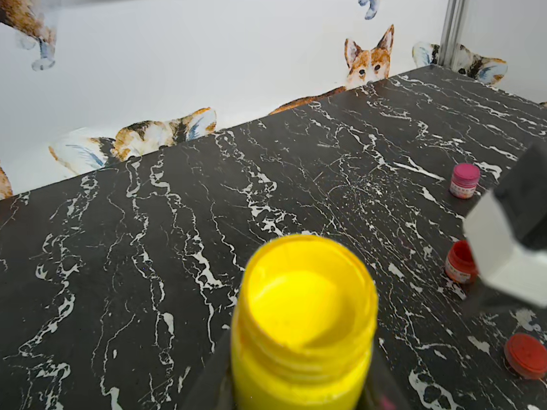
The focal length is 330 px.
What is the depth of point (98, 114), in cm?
56.8
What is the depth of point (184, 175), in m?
0.533
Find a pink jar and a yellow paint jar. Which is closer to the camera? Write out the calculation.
Pink jar: at (467, 173), depth ≈ 45.3 cm
Yellow paint jar: at (304, 315), depth ≈ 6.8 cm
Depths: 6.8 < 45.3
Answer: yellow paint jar
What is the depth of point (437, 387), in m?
0.282
